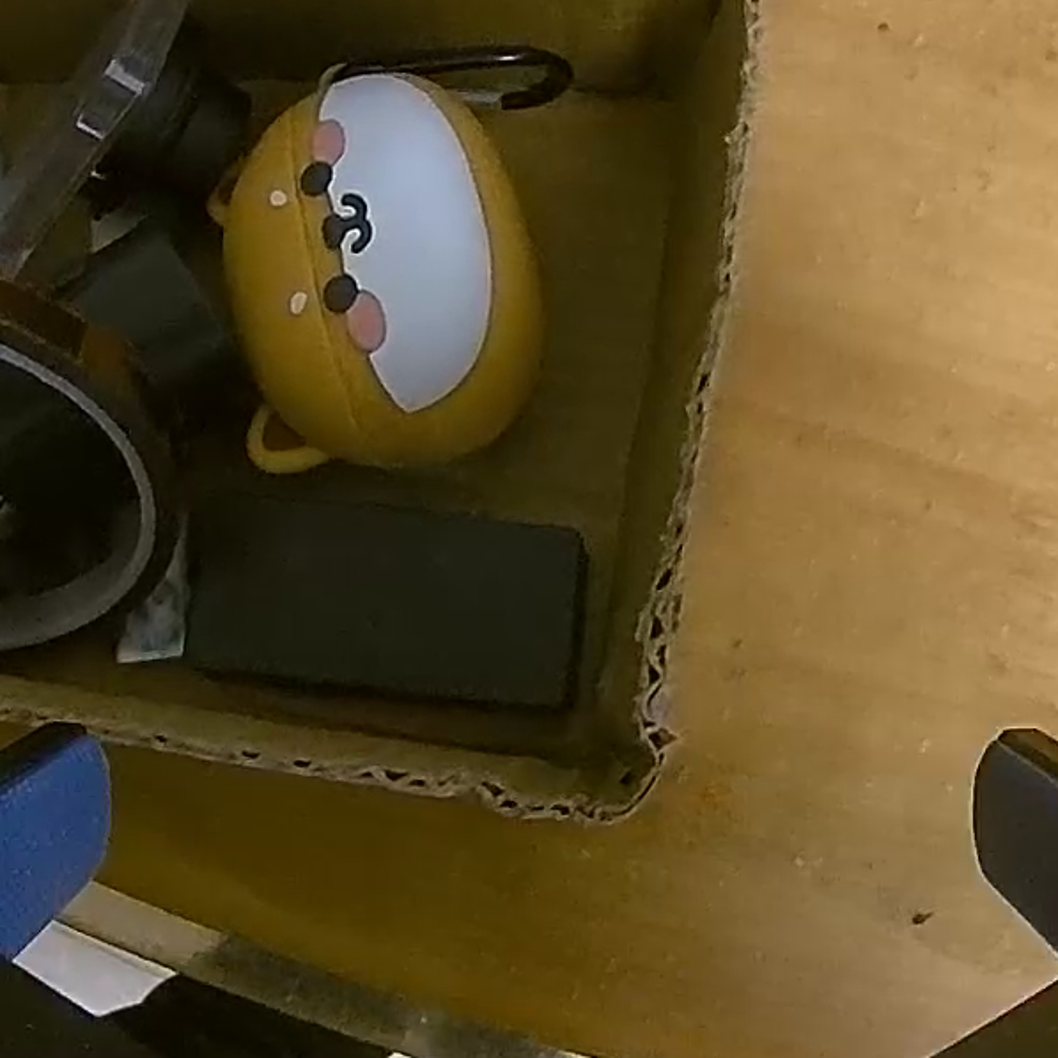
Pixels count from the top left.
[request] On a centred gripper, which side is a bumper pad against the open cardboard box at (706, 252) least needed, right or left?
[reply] left
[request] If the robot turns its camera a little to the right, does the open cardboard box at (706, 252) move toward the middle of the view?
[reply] yes
